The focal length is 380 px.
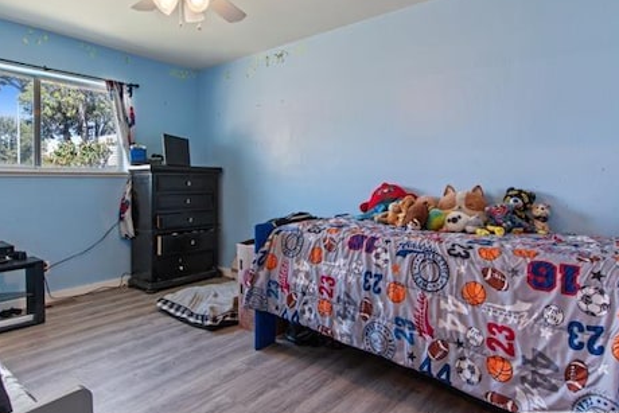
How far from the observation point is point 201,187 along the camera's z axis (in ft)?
12.6

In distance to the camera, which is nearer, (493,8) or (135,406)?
(135,406)

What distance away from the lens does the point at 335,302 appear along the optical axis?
2.05 meters

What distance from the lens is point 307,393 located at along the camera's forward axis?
6.30 ft

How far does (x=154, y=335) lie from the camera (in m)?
2.54

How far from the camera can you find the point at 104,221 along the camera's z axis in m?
3.52

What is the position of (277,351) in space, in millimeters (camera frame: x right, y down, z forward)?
(-196, 881, 2368)

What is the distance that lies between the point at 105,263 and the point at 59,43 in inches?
78.6

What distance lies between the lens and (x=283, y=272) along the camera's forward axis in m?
2.30

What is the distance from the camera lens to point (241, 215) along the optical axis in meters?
3.91

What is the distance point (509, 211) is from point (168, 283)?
114 inches

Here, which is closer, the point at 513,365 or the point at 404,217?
the point at 513,365

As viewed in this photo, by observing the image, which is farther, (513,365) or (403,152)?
(403,152)

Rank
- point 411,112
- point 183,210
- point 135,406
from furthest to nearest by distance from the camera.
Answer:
1. point 183,210
2. point 411,112
3. point 135,406

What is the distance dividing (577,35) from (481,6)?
23.3 inches

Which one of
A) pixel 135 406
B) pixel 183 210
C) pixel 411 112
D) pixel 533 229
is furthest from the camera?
pixel 183 210

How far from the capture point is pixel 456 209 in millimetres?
2280

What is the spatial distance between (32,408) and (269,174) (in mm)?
2958

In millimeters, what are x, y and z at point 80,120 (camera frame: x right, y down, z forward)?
(-2126, -802, 3392)

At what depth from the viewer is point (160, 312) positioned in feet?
9.69

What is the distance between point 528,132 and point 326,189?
1.53m

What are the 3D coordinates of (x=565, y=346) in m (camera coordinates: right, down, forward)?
(0.90, 0.49, 1.40)

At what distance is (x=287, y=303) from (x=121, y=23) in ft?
8.20
